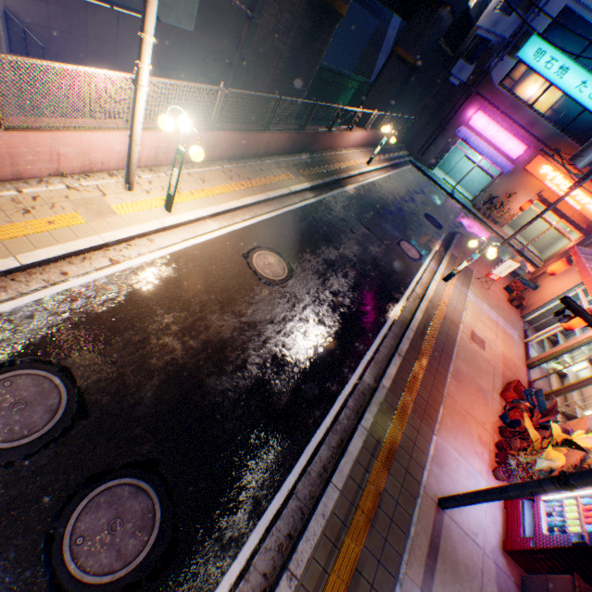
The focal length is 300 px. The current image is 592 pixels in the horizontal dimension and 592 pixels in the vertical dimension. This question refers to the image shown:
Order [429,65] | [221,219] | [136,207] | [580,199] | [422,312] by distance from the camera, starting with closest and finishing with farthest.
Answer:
[136,207] → [221,219] → [422,312] → [580,199] → [429,65]

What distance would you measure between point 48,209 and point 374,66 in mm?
57355

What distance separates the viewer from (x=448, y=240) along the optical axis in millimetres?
17046

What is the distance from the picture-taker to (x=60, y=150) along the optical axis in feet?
19.7

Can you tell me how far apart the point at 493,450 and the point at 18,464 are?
9579 mm

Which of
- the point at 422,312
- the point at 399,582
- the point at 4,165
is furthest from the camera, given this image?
the point at 422,312

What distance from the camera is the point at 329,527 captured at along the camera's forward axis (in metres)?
4.71

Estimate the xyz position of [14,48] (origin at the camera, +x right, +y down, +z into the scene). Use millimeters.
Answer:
(-11751, -10318, 12368)

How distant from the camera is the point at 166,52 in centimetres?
1724

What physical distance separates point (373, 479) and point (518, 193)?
26.5 metres

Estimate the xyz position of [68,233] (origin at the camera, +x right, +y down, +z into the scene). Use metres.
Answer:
(-4.36, -1.19, 5.68)

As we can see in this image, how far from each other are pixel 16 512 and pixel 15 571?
0.56 meters

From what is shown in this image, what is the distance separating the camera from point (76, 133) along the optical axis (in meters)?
5.99

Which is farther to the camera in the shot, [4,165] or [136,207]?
[136,207]

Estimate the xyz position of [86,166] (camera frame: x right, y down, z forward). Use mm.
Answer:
(-4683, -2900, 6631)

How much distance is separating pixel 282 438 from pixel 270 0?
45.2ft

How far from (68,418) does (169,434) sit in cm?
138

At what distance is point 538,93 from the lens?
20.7 m

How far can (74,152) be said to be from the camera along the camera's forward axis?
622cm

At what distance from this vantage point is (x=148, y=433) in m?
4.52

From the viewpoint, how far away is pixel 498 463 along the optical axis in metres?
7.34

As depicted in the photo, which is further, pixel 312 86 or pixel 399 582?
pixel 312 86
